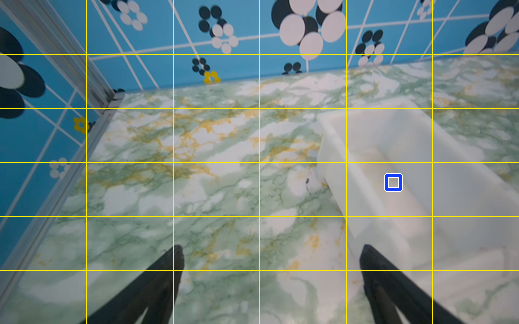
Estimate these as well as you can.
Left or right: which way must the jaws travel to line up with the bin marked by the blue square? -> right
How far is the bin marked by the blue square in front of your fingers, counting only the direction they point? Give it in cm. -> 13.7 cm
